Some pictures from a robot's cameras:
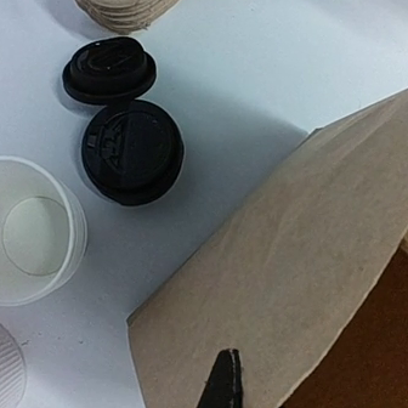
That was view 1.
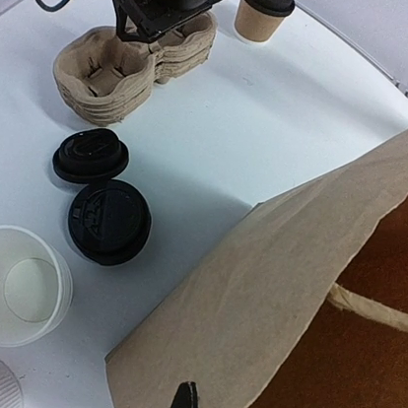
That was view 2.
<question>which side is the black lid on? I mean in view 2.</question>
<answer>Left</answer>
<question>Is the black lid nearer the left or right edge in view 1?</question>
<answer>Left</answer>
